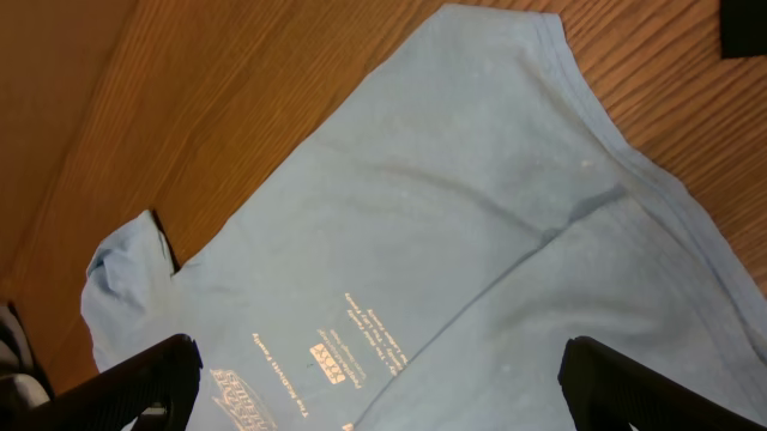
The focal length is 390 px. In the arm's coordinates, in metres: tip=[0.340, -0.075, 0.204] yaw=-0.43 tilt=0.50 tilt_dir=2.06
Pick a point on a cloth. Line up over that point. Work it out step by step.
Cloth: at (464, 232)
Where the gripper would land: (494, 226)
Gap right in the picture ≈ -0.023 m
Gap up in the picture ≈ -0.006 m
Picture right, in the arm's axes = (cos(yaw), sin(yaw)) = (cos(-0.43), sin(-0.43)) = (0.909, -0.417)
Picture up, in the arm's axes = (-sin(yaw), cos(yaw)) = (0.417, 0.909)
Move = gap right × picture right + gap up × picture up = -0.023 × (0.909, -0.417) + (-0.006) × (0.417, 0.909) = (-0.023, 0.004) m
Goal = tip + move = (0.340, -0.075) + (-0.023, 0.004) = (0.317, -0.071) m
Distance to move = √((-0.023)² + 0.004²) = 0.023 m
Lined up to begin with (within 0.02 m)? 0.023 ≥ 0.02, so no
